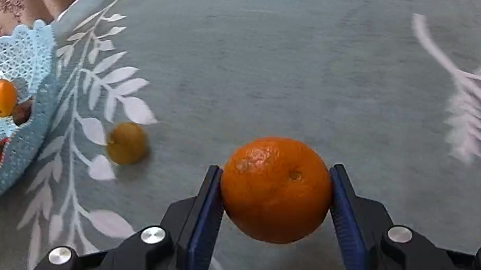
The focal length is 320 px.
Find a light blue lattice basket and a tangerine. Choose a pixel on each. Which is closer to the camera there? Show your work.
Light blue lattice basket: at (21, 59), depth ≈ 27.4 cm
Tangerine: at (274, 181), depth ≈ 10.1 cm
Compare the depths: 10.1 < 27.4
Closer to the camera: tangerine
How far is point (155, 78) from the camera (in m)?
0.234
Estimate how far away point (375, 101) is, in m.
0.170
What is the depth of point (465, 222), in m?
0.115
